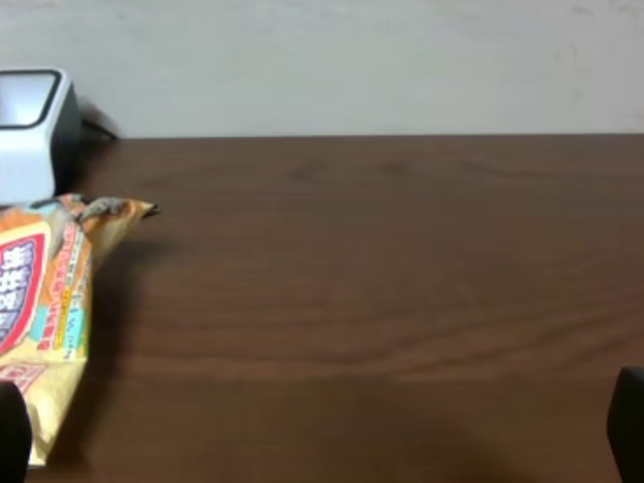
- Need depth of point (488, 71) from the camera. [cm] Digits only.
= 57.6
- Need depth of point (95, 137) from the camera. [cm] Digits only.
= 59.9
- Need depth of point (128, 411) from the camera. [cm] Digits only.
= 29.9
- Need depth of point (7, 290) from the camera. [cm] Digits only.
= 32.3
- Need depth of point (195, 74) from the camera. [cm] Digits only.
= 56.7
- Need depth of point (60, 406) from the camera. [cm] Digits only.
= 26.2
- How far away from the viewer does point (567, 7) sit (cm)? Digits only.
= 54.4
